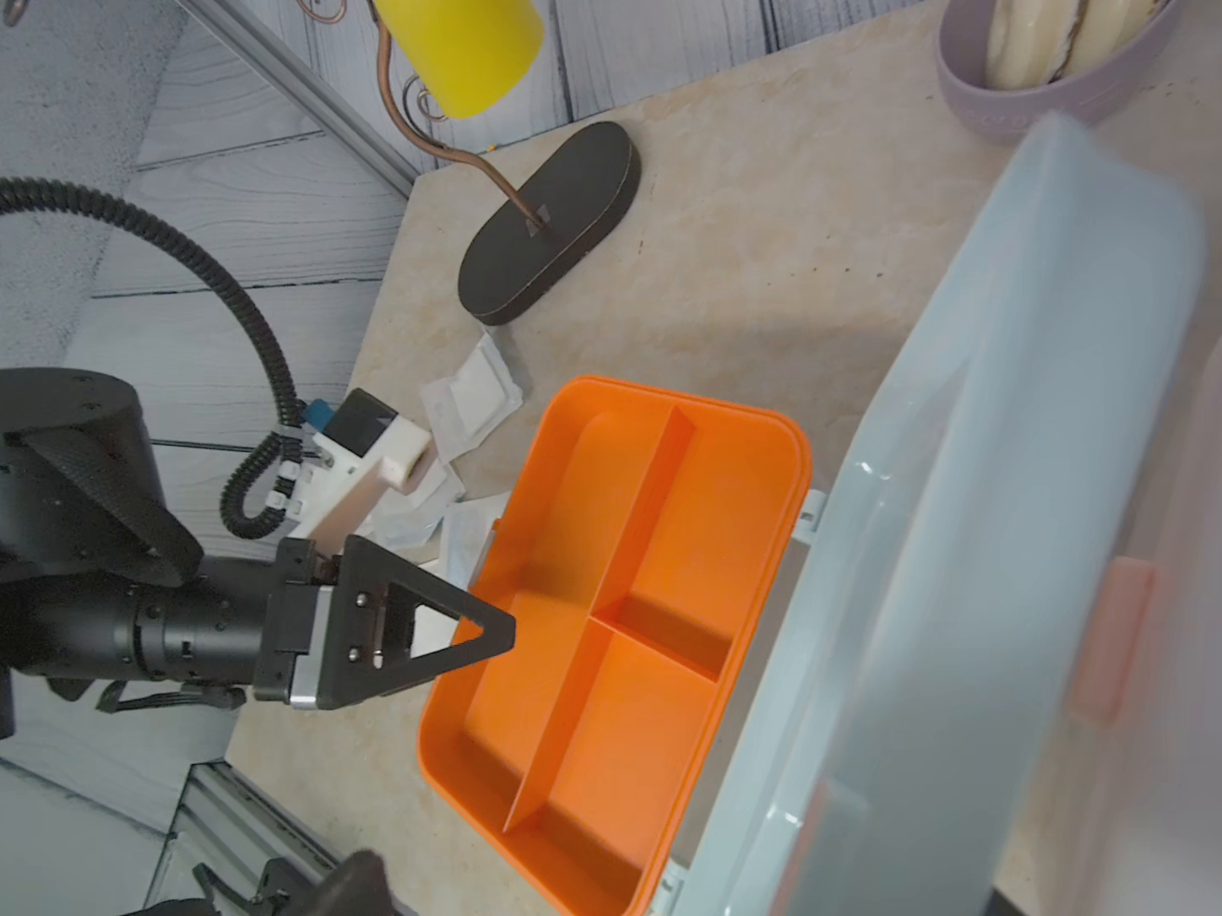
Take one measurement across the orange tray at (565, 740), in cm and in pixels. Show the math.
Real size ≈ 22.6 cm
Edge pixels: (515, 865), (695, 398)
Size in pixels = √((695 − 515)² + (865 − 398)²) = 500 px
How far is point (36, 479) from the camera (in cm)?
20.2
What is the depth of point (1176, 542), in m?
0.155
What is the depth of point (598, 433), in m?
0.313
